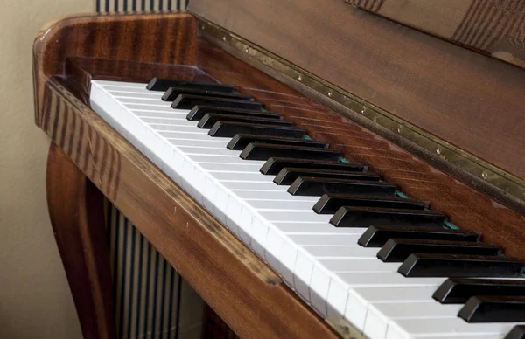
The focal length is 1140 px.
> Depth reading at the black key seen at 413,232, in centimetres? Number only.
76.7
